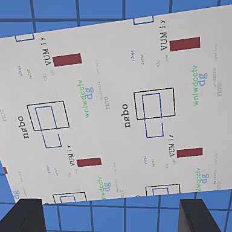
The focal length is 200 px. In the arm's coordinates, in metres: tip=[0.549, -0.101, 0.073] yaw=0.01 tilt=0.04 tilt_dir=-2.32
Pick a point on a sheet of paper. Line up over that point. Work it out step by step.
Sheet of paper: pixel (119, 106)
Going straight down, the gripper lands at: (127, 118)
Error right in the image ≈ -0.008 m
Error up in the image ≈ 0.014 m
Image right, in the arm's axes = (cos(yaw), sin(yaw)) = (cos(0.01), sin(0.01)) = (1.000, 0.010)
Image up, in the arm's axes = (-sin(yaw), cos(yaw)) = (-0.010, 1.000)
Move = error right × image right + error up × image up = -0.008 × (1.000, 0.010) + 0.014 × (-0.010, 1.000) = (-0.008, 0.014) m
New position = tip + move = (0.549, -0.101) + (-0.008, 0.014) = (0.541, -0.087) m
Length of the move = √((-0.008)² + 0.014²) = 0.016 m
Already lined up (within 0.02 m)? 0.016 < 0.02, so yes
